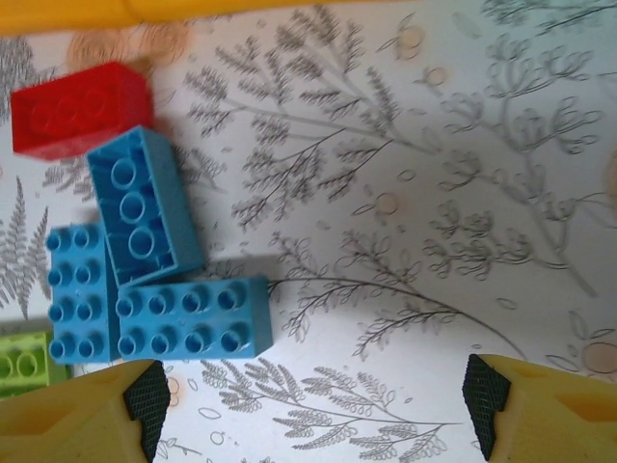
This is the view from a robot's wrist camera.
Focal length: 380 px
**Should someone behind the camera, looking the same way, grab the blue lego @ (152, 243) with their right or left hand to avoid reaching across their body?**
left

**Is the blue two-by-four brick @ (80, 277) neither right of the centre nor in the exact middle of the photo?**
yes

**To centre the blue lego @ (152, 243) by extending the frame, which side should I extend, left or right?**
left

